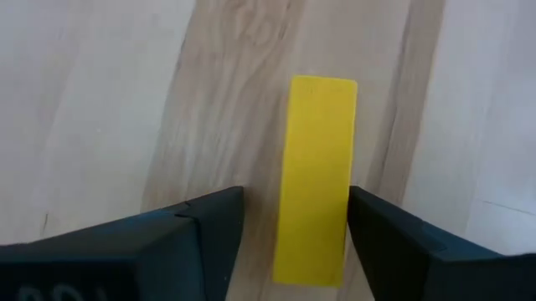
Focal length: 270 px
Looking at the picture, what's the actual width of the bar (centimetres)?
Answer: 2.3
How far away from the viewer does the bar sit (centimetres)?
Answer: 9.3
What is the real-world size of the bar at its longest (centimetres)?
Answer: 7.1
